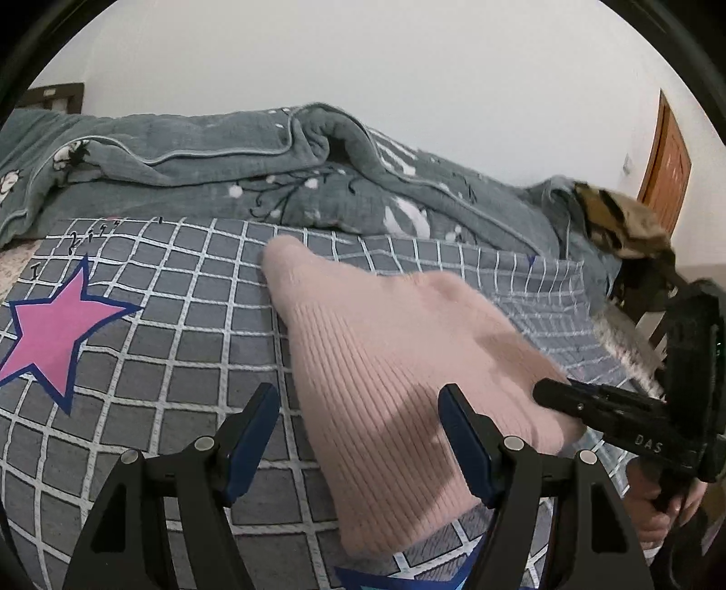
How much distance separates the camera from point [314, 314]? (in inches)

Looks like 7.0 in.

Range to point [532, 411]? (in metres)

0.144 m.

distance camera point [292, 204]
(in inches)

14.5 in from the camera.

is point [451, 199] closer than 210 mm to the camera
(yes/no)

no

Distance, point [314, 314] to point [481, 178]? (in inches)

29.4 in

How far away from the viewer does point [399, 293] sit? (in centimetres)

25.6 cm or so.

